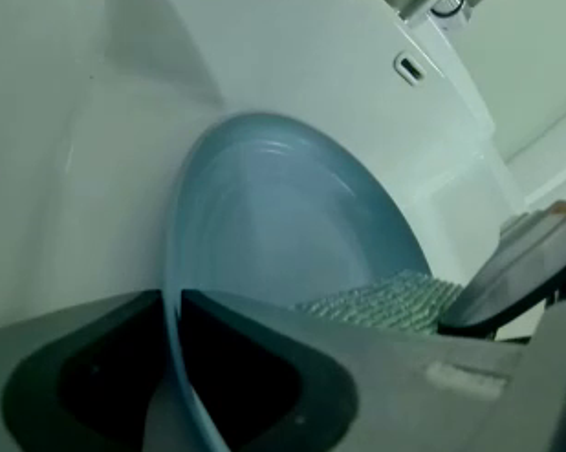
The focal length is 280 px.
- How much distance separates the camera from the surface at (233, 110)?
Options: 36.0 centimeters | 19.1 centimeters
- 19.1 centimeters
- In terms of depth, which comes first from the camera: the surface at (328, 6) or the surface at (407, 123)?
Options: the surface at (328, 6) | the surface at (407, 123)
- the surface at (328, 6)
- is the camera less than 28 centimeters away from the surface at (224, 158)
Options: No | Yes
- Yes
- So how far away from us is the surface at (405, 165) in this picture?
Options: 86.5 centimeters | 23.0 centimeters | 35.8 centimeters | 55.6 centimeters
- 35.8 centimeters
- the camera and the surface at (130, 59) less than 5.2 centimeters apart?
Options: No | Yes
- No
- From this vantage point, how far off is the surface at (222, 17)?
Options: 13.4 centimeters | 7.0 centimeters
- 13.4 centimeters
